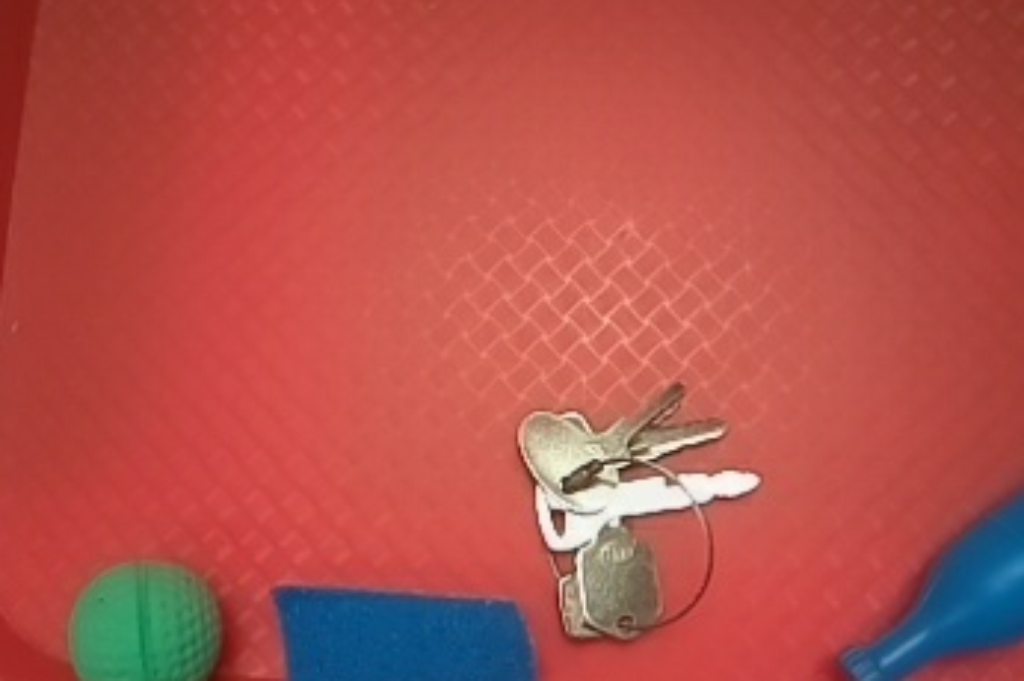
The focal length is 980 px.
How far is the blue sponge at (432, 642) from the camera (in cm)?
27.2
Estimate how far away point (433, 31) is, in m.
0.299
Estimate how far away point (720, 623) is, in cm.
28.1
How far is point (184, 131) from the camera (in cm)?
29.8
